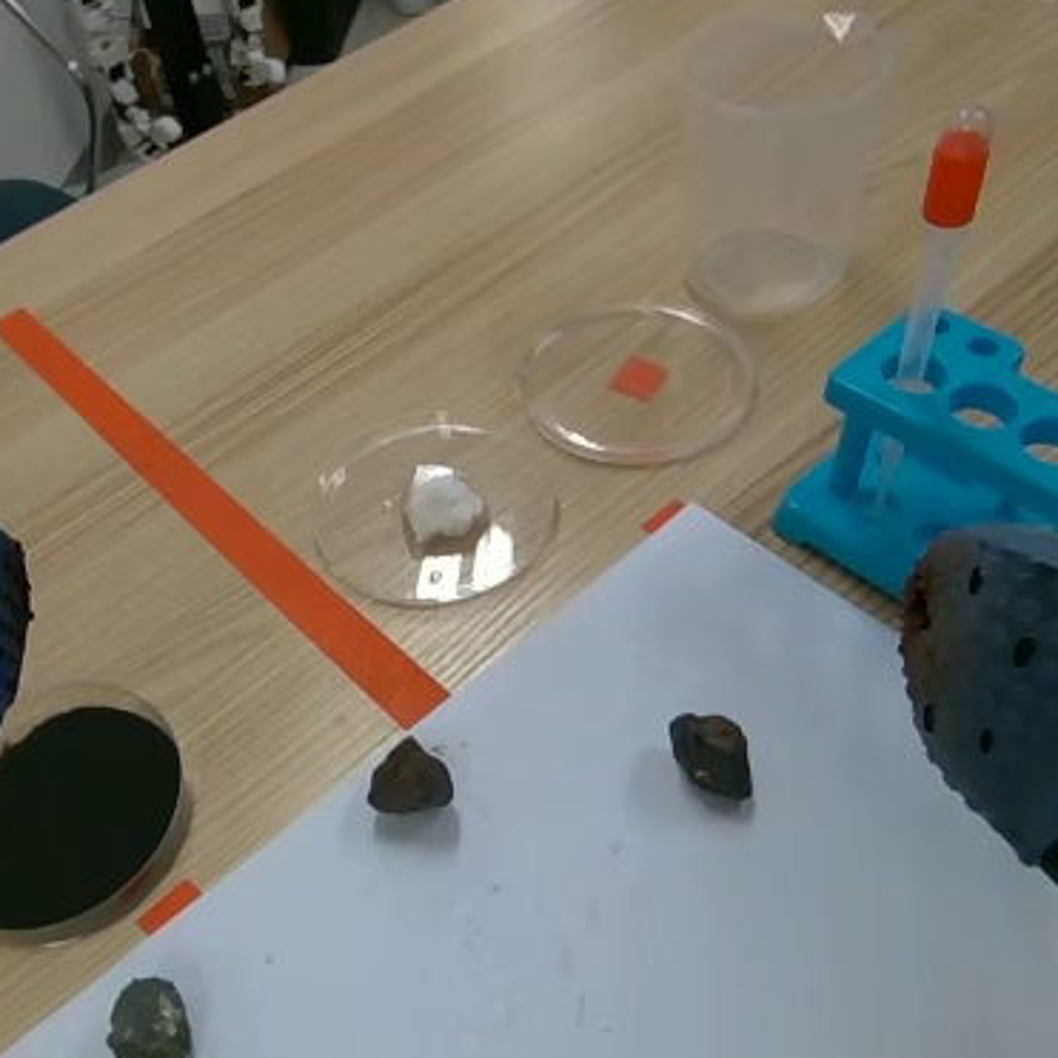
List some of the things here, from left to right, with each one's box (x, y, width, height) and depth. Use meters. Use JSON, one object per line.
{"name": "clear petri dish", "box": [314, 419, 245, 188], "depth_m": 0.419}
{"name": "dark rock", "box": [368, 739, 85, 77], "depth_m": 0.328}
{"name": "clear petri dish", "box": [519, 305, 237, 160], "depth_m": 0.451}
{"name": "dark rock", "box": [670, 713, 83, 88], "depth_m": 0.321}
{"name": "clear plastic beaker", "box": [682, 11, 213, 306], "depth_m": 0.401}
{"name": "test tube with red cap", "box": [875, 106, 117, 404], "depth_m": 0.261}

